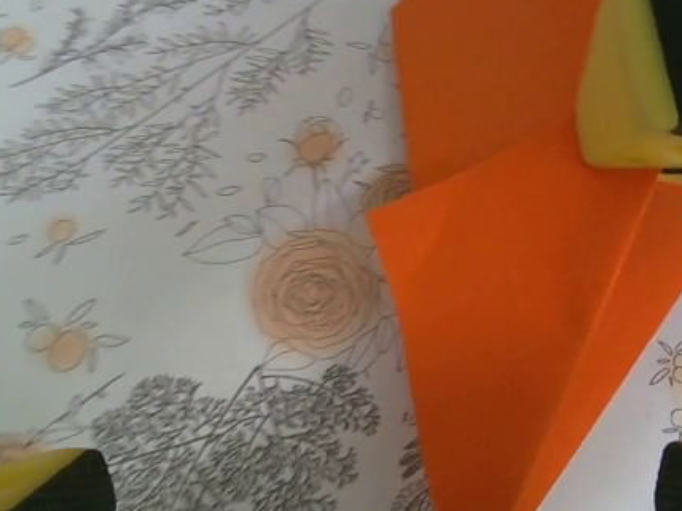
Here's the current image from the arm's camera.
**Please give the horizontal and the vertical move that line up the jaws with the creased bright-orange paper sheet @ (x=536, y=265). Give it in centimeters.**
Right by 3.3 cm and up by 1.1 cm

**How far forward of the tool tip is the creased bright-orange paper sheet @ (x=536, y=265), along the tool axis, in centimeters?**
4.7 cm

